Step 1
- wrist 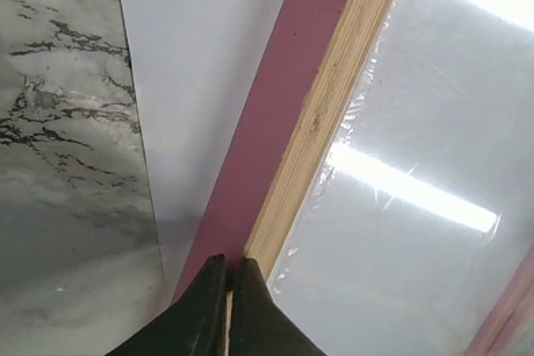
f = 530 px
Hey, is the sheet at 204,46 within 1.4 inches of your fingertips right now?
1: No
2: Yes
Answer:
1
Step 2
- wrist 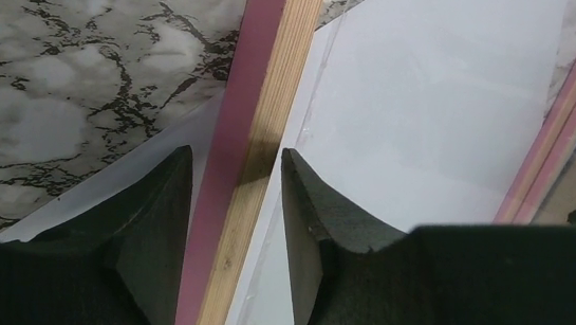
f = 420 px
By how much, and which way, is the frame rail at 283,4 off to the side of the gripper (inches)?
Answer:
right 0.6 inches
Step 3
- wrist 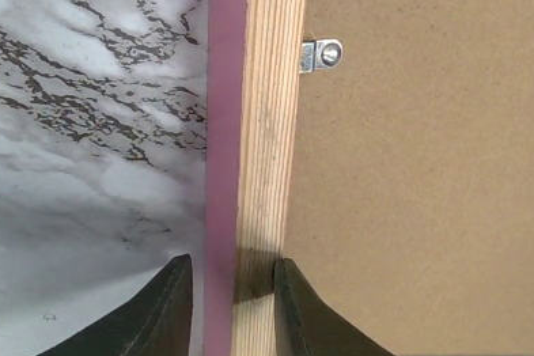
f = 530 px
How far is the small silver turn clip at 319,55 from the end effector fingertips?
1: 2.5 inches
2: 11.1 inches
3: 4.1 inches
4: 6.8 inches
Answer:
1
